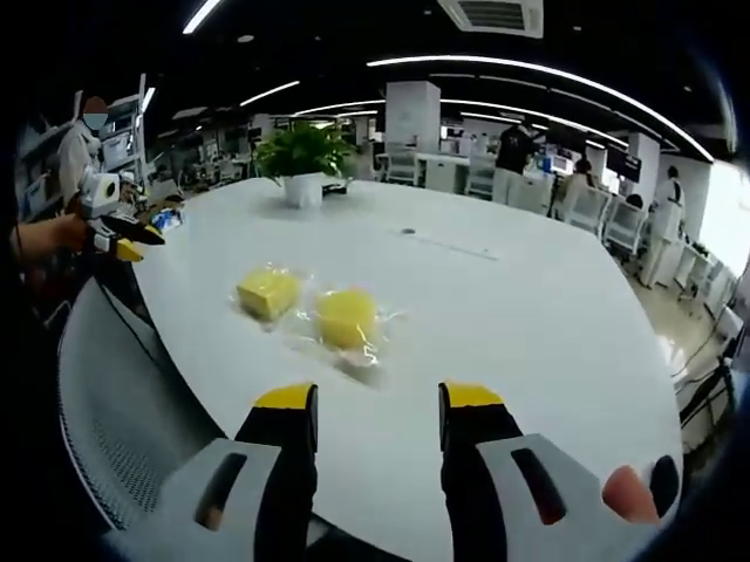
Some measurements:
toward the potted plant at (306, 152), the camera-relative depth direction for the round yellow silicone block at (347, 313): farther
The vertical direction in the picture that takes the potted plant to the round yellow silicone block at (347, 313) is down.
